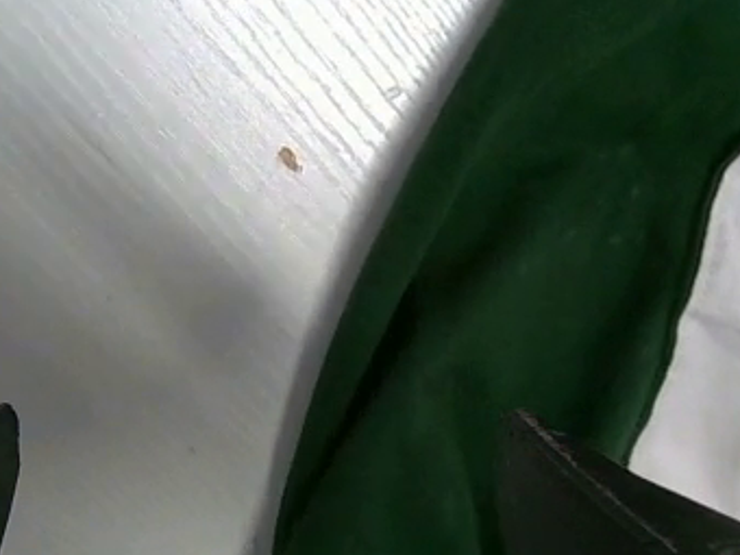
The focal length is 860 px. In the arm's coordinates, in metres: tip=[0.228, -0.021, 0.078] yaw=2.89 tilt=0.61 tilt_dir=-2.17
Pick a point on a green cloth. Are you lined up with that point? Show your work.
Green cloth: pixel (527, 273)
Spot straight below the gripper: (199, 316)
Error right in the image ~ 0.085 m
Error up in the image ~ 0.007 m
Image right, in the arm's axes = (cos(yaw), sin(yaw)) = (cos(2.89), sin(2.89)) = (-0.969, 0.249)
Image up, in the arm's axes = (-sin(yaw), cos(yaw)) = (-0.249, -0.969)
Move = error right * image right + error up * image up = 0.085 * (-0.969, 0.249) + 0.007 * (-0.249, -0.969) = (-0.084, 0.014) m
Target = tip + move = (0.228, -0.021) + (-0.084, 0.014) = (0.144, -0.007) m
Distance to move = sqrt((-0.084)**2 + 0.014**2) = 0.085 m
Lined up (within 0.02 m)? 0.085 >= 0.02, so no
